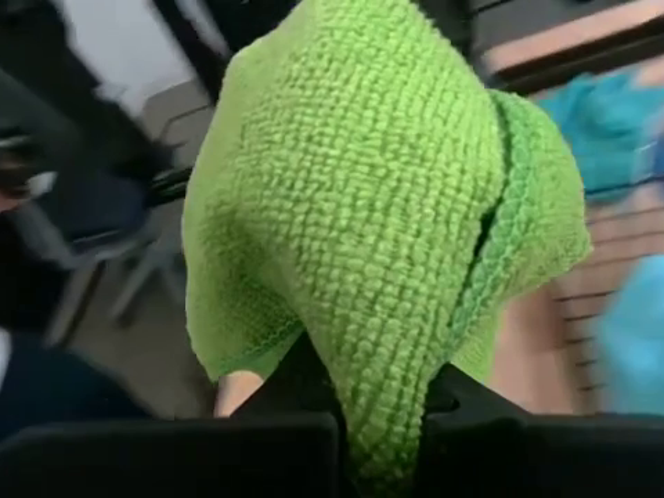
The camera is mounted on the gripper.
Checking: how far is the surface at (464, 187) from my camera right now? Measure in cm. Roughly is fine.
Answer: Close to 8 cm.
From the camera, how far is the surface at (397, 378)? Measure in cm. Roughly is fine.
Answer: Roughly 7 cm.
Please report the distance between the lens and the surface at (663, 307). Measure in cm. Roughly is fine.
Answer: 37 cm.
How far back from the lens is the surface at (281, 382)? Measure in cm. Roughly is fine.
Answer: About 7 cm.
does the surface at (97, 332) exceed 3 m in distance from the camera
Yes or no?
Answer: no
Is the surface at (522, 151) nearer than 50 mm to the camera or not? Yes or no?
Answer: no
